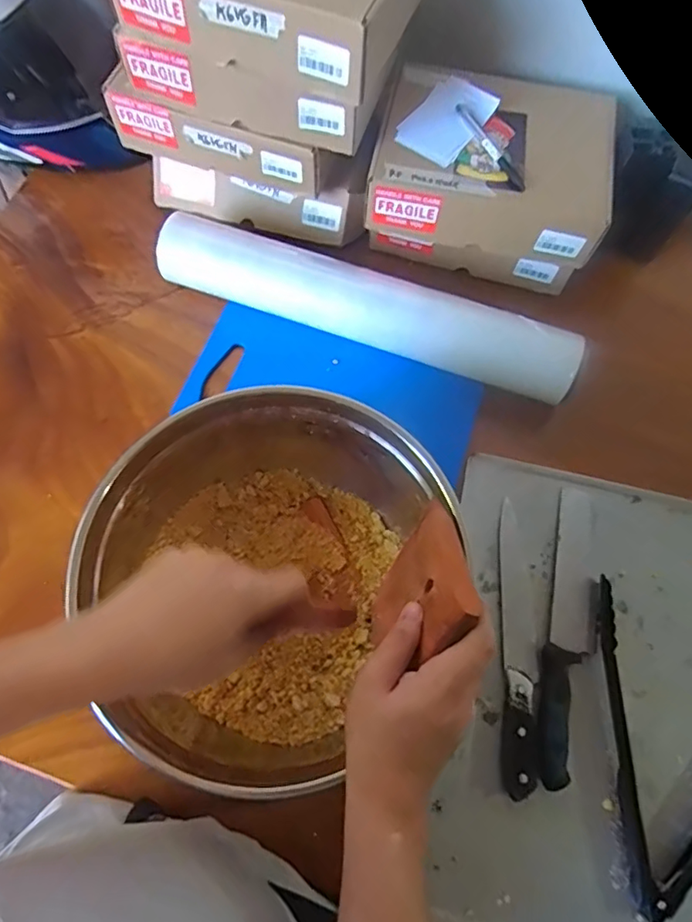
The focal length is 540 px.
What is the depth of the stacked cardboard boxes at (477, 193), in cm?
67.1
